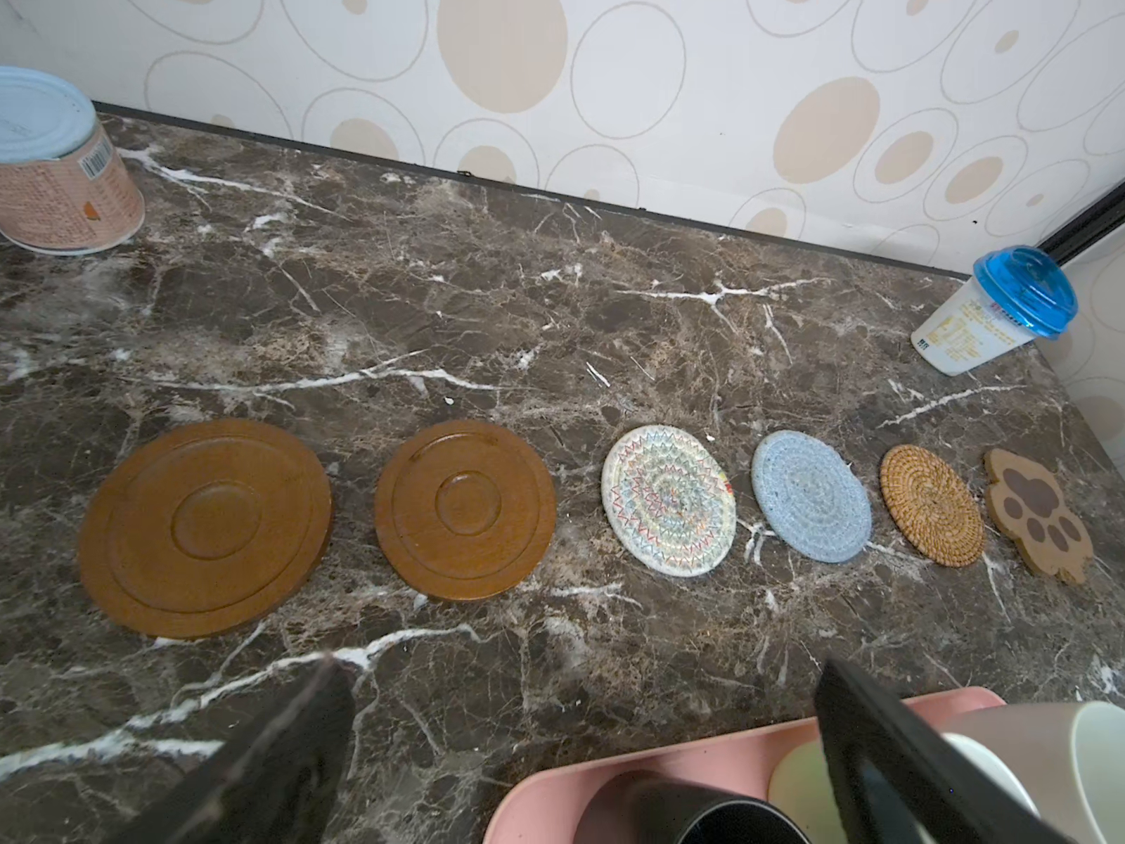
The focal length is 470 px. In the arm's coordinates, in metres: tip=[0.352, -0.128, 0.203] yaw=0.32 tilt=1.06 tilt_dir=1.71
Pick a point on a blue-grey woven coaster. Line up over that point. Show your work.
Blue-grey woven coaster: pixel (811, 498)
Where the gripper would land: (477, 719)
Gap right in the picture ≈ 0.247 m
Gap up in the picture ≈ 0.146 m
Picture right, in the arm's axes = (cos(yaw), sin(yaw)) = (cos(0.32), sin(0.32)) = (0.949, 0.315)
Picture up, in the arm's axes = (-sin(yaw), cos(yaw)) = (-0.315, 0.949)
Move = gap right × picture right + gap up × picture up = 0.247 × (0.949, 0.315) + 0.146 × (-0.315, 0.949) = (0.188, 0.216) m
Target = tip + move = (0.352, -0.128) + (0.188, 0.216) = (0.540, 0.088) m
Distance to move = √(0.188² + 0.216²) = 0.286 m
Already lined up (within 0.02 m)? 0.286 ≥ 0.02, so no
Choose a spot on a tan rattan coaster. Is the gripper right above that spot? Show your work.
Tan rattan coaster: pixel (931, 506)
Where the gripper would land: (477, 719)
Gap right in the picture ≈ 0.378 m
Gap up in the picture ≈ 0.156 m
Picture right, in the arm's axes = (cos(yaw), sin(yaw)) = (cos(0.32), sin(0.32)) = (0.949, 0.315)
Picture up, in the arm's axes = (-sin(yaw), cos(yaw)) = (-0.315, 0.949)
Move = gap right × picture right + gap up × picture up = 0.378 × (0.949, 0.315) + 0.156 × (-0.315, 0.949) = (0.310, 0.267) m
Target = tip + move = (0.352, -0.128) + (0.310, 0.267) = (0.662, 0.139) m
Distance to move = √(0.310² + 0.267²) = 0.409 m
Lined up (within 0.02 m)? 0.409 ≥ 0.02, so no
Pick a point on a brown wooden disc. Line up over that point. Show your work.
Brown wooden disc: pixel (205, 527)
Where the gripper would land: (477, 719)
Gap right in the picture ≈ -0.151 m
Gap up in the picture ≈ 0.081 m
Picture right, in the arm's axes = (cos(yaw), sin(yaw)) = (cos(0.32), sin(0.32)) = (0.949, 0.315)
Picture up, in the arm's axes = (-sin(yaw), cos(yaw)) = (-0.315, 0.949)
Move = gap right × picture right + gap up × picture up = -0.151 × (0.949, 0.315) + 0.081 × (-0.315, 0.949) = (-0.169, 0.029) m
Target = tip + move = (0.352, -0.128) + (-0.169, 0.029) = (0.183, -0.099) m
Distance to move = √((-0.169)² + 0.029²) = 0.171 m
Already lined up (within 0.02 m)? 0.171 ≥ 0.02, so no
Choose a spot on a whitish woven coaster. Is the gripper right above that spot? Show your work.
Whitish woven coaster: pixel (669, 507)
Where the gripper would land: (477, 719)
Gap right in the picture ≈ 0.119 m
Gap up in the picture ≈ 0.123 m
Picture right, in the arm's axes = (cos(yaw), sin(yaw)) = (cos(0.32), sin(0.32)) = (0.949, 0.315)
Picture up, in the arm's axes = (-sin(yaw), cos(yaw)) = (-0.315, 0.949)
Move = gap right × picture right + gap up × picture up = 0.119 × (0.949, 0.315) + 0.123 × (-0.315, 0.949) = (0.074, 0.154) m
Target = tip + move = (0.352, -0.128) + (0.074, 0.154) = (0.426, 0.026) m
Distance to move = √(0.074² + 0.154²) = 0.171 m
Lined up (within 0.02 m)? 0.171 ≥ 0.02, so no
